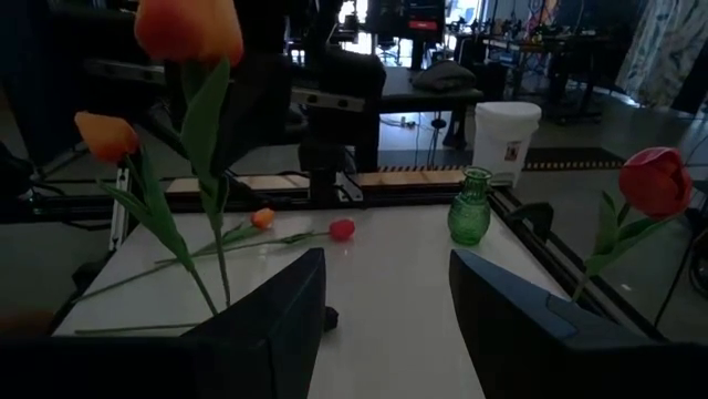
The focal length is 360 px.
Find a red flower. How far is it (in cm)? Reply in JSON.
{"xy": [655, 178], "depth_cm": 19.8}
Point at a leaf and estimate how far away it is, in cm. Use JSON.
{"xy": [605, 237], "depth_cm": 26.2}
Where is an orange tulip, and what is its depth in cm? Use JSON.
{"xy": [188, 29], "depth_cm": 11.4}
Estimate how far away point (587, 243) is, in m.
2.113
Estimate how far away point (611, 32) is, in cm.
405.1
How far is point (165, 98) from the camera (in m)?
0.219
